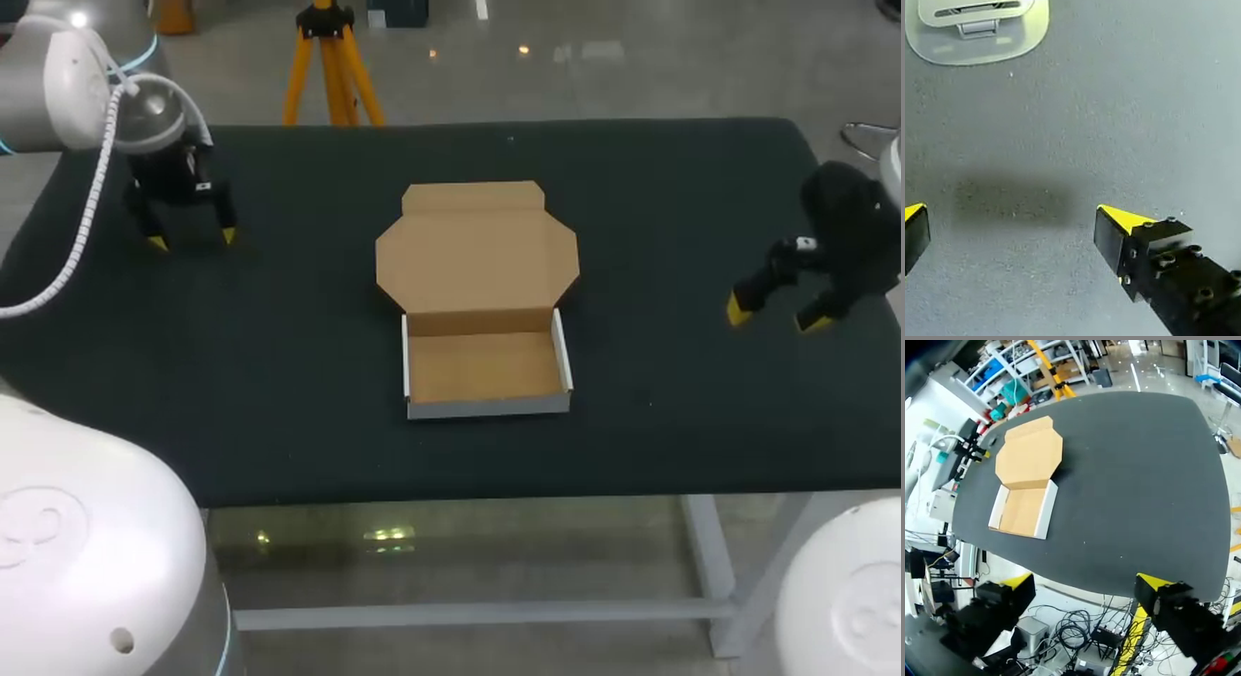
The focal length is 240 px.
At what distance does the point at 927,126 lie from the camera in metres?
0.103

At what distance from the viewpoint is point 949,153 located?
108 millimetres

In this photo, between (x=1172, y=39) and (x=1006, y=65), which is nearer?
(x=1006, y=65)

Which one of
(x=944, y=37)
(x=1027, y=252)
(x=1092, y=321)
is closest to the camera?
(x=944, y=37)

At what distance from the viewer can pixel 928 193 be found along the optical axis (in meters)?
0.107

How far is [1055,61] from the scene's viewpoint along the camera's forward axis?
120mm

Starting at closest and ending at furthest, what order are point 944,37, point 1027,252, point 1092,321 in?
point 944,37, point 1027,252, point 1092,321

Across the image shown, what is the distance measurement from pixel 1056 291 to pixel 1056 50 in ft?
0.459

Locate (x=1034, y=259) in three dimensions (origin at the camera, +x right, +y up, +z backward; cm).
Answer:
(-1.9, -5.2, -12.9)

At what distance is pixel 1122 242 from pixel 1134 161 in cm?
6.3

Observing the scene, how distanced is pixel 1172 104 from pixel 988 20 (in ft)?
0.395

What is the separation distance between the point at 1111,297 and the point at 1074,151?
4.09 inches

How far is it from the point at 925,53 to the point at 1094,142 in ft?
0.336

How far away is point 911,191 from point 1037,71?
0.092 metres

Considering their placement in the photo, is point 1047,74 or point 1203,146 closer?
point 1047,74

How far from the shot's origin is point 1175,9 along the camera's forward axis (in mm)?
144

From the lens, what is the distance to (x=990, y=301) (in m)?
0.125

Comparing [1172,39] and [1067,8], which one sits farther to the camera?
[1172,39]

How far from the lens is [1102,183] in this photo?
0.135 m

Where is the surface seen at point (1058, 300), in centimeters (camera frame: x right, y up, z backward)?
(-0.4, -8.4, -13.7)

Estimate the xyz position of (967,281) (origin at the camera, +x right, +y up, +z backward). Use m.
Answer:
(-0.054, -0.067, -0.119)

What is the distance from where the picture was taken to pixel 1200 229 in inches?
6.57

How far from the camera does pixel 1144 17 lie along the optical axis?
0.135 m
